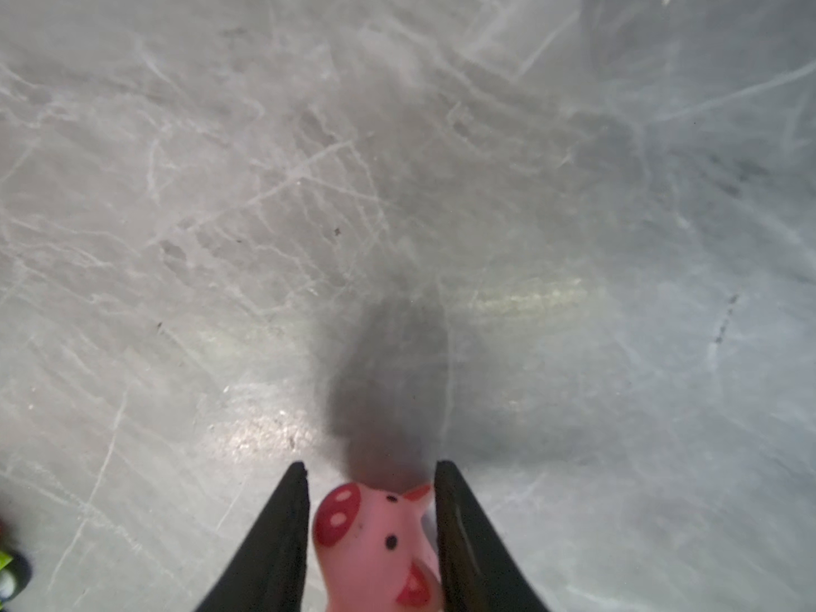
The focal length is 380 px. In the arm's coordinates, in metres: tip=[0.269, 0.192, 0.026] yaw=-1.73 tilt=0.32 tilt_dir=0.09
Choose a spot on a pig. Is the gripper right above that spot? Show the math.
Pig: pixel (376, 545)
Where the gripper would land: (375, 482)
Error right in the picture ≈ 0.001 m
Error up in the picture ≈ -0.008 m
Picture right, in the arm's axes = (cos(yaw), sin(yaw)) = (cos(-1.73), sin(-1.73)) = (-0.159, -0.987)
Picture up, in the arm's axes = (-sin(yaw), cos(yaw)) = (0.987, -0.159)
Move = error right · picture right + error up · picture up = 0.001 · (-0.159, -0.987) + (-0.008) · (0.987, -0.159) = (-0.008, 0.000) m
Target = tip + move = (0.269, 0.192) + (-0.008, 0.000) = (0.261, 0.192) m
Distance to move = √((-0.008)² + 0.000²) = 0.008 m
Lined up (within 0.02 m)? 0.008 < 0.02, so yes
